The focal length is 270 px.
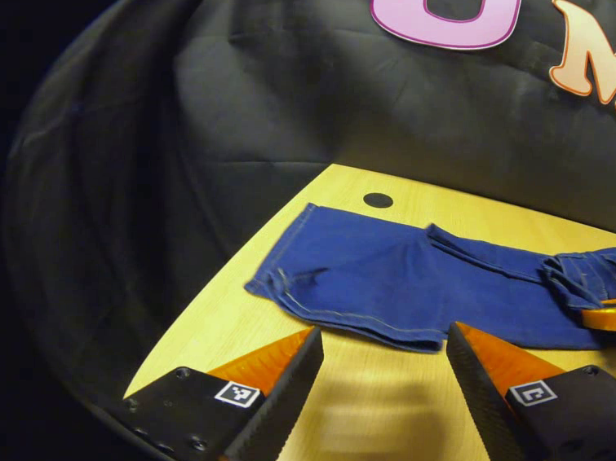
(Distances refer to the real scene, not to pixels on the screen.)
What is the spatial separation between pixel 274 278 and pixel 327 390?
14.6cm

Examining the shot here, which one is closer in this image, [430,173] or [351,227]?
[351,227]

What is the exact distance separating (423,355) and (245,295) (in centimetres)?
19.9

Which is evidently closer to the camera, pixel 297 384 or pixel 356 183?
pixel 297 384

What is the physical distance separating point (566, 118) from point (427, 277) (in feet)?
1.535

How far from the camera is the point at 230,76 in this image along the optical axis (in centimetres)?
48.4

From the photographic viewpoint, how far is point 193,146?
0.584 meters

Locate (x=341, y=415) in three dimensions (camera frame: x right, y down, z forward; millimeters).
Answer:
(12, 172, 163)

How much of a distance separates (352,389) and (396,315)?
9.6cm

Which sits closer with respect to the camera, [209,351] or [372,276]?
[209,351]

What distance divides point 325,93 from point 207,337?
1.662 feet

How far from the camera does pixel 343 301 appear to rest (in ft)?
0.838

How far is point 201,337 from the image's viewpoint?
229 millimetres

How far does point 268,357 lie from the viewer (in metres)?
0.112

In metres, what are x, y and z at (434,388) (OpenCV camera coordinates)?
(0.098, 0.163, 0.171)

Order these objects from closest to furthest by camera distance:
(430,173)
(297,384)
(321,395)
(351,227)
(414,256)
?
(297,384)
(321,395)
(414,256)
(351,227)
(430,173)

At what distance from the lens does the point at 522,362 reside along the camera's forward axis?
7.0 cm

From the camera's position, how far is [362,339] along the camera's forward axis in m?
0.228

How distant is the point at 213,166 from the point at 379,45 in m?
0.476

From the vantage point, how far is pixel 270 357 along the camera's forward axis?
11.3 centimetres

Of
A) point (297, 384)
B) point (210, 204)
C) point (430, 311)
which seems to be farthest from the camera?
point (210, 204)

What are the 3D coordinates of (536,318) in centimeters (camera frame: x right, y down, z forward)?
(25.8, 12.6, 20.3)

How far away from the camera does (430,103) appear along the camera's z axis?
15.62 inches
